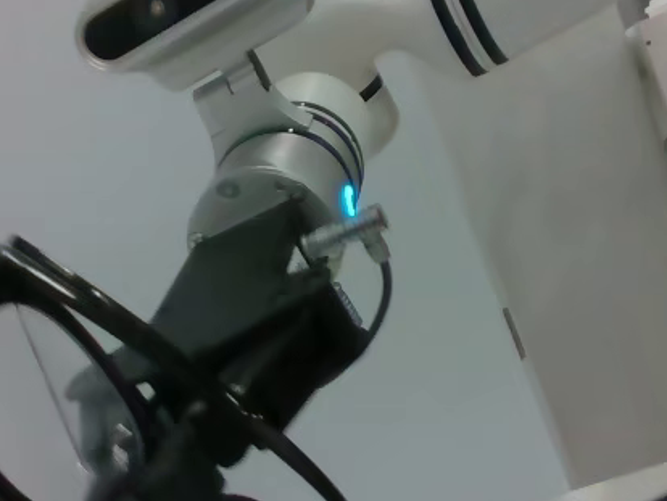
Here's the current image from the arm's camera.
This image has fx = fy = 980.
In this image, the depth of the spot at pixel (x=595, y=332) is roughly 6.2 feet.
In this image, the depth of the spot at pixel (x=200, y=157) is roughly 2.6 feet.
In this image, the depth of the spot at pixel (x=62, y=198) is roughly 2.7 feet.
